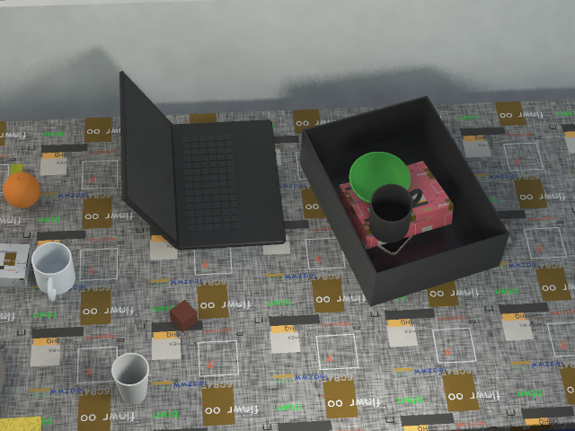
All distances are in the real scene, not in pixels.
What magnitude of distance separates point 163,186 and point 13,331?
1.438 ft

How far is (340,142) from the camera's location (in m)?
2.652

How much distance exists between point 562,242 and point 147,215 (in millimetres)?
896

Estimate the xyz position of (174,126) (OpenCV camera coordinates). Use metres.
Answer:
(-0.257, -0.204, 2.703)

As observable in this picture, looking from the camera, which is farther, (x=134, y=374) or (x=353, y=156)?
(x=353, y=156)

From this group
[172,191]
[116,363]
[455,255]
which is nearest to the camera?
[116,363]

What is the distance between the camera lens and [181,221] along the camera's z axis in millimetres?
2548

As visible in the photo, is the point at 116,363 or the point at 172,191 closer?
the point at 116,363

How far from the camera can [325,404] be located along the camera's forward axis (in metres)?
2.317

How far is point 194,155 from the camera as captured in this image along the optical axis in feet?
8.705

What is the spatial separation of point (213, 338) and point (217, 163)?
0.442 metres

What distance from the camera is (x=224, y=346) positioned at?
2.386 metres

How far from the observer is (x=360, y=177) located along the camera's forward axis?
2.540 metres

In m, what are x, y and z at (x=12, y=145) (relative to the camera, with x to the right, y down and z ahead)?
(-0.620, -0.157, 2.668)

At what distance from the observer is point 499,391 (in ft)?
7.705

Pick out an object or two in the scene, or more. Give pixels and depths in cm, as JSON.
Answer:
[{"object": "mug", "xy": [392, 210], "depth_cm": 247.0}, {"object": "laptop", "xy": [199, 177], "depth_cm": 261.8}]

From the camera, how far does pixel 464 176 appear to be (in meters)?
2.554

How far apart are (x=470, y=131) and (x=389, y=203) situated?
15.37 inches
